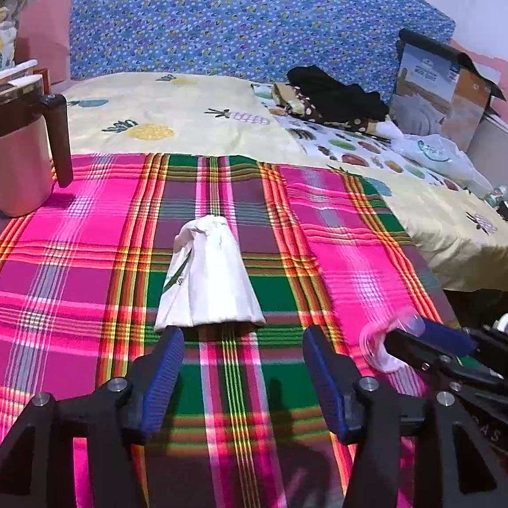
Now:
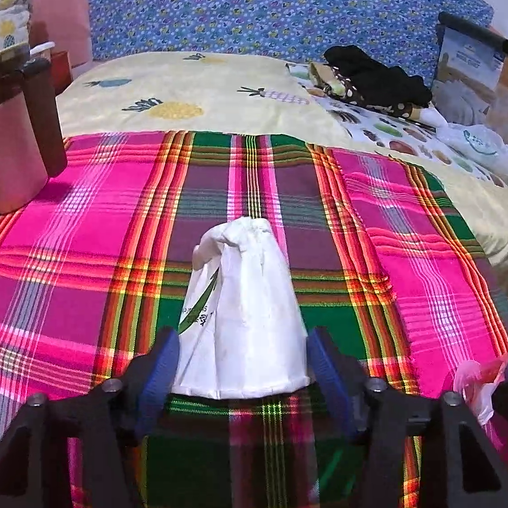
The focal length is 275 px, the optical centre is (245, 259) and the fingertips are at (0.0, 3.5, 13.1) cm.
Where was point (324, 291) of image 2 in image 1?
[265, 266]
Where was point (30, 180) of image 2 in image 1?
[41, 190]
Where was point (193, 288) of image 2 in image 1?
[173, 263]
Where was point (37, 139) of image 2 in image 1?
[53, 157]
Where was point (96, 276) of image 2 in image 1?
[102, 259]
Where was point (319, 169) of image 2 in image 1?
[265, 181]
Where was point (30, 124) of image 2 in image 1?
[47, 145]
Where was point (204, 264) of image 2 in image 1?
[182, 247]
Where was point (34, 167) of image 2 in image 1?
[45, 180]
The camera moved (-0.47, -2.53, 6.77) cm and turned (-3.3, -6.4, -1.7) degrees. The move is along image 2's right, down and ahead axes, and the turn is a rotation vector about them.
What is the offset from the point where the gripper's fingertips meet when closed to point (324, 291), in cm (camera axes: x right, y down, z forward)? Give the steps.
Same point in image 1: (265, 266)
Lens distortion: small
With the camera's turn undone = (265, 266) rotated by (3.3, 6.4, 1.7) degrees = (296, 251)
Disparity in y = 251 - 291 = -40 px
Pixels from centre = 251 - 259 = -8 px
Depth = (focal length × move down - pixels from centre × move ahead) / disparity = (275 × (-2.53) - (-8) × 6.77) / (-40) = (-695.75 - (-54.16)) / (-40) = -641.59 / (-40) = 16.0 cm
Right of the camera ≈ 4.8 cm
Down from the camera ≈ 1.9 cm
Offset = (right, down, depth) - fingertips = (4.8, 1.9, 16.0) - (0.0, 3.5, 13.1) = (4.8, -1.6, 2.9) cm
Is that point where the fingertips would close? no
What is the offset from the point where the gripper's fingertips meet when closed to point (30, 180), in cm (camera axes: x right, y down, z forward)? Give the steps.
Same point in image 1: (41, 190)
Lens distortion: large, but it mostly cancels out here
With the camera's turn undone = (41, 190) rotated by (3.3, 6.4, 1.7) degrees = (85, 173)
Disparity in x = 85 - 30 = 55 px
Pixels from centre = 85 - 245 = -160 px
Depth = (focal length × move right - pixels from centre × move ahead) / disparity = (275 × (-0.47) - (-160) × 6.77) / 55 = (-129.25 - (-1083.2)) / 55 = 953.95 / 55 = 17.3 cm
Right of the camera ≈ -18.5 cm
Down from the camera ≈ -6.8 cm
Offset = (right, down, depth) - fingertips = (-18.5, -6.8, 17.3) - (0.0, 3.5, 13.1) = (-18.5, -10.3, 4.2) cm
Is that point where the fingertips would close? no
